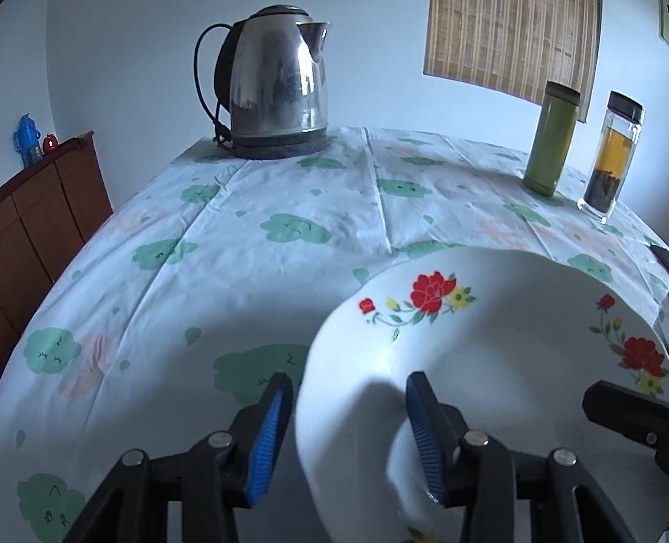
need distance the spot at pixel [469, 77] to the spot at pixel [216, 138]
[A] 81.7 cm
[B] 157.6 cm
[B]
Which sits further from the lens, the spot at pixel [469, 77] or the spot at pixel [365, 360]?
[A] the spot at pixel [365, 360]
[B] the spot at pixel [469, 77]
[B]
More than 60 cm between the camera and the spot at pixel [140, 204]?
[A] Yes
[B] No
[B]
What is the distance between the camera and the spot at pixel [401, 526]?
[A] 7.9 cm
[B] 12.0 cm
[A]
Compare the spot at pixel [216, 138] with the spot at pixel [360, 125]: which one is closer to the camera?
[A] the spot at pixel [360, 125]
[B] the spot at pixel [216, 138]
[B]
If you stretched a string from the spot at pixel [401, 526] straight to the spot at pixel [360, 125], how long would it be?
[A] 175.8 cm
[B] 278.7 cm
[A]
Find the distance between the spot at pixel [386, 50] and the camera.
[A] 250.2 cm
[B] 131.1 cm
[B]
Please compute the straight-line distance between the spot at pixel [365, 360] and the spot at pixel [386, 50].
[A] 172.3 cm
[B] 359.0 cm
[A]
